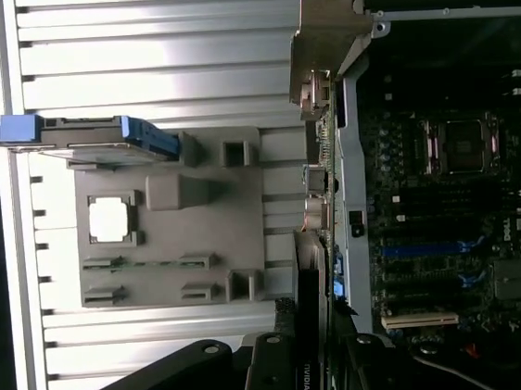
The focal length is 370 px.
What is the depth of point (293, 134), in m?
0.437
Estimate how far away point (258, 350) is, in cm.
9.9
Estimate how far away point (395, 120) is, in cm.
42.0
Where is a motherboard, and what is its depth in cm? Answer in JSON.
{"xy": [478, 212], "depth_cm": 42.3}
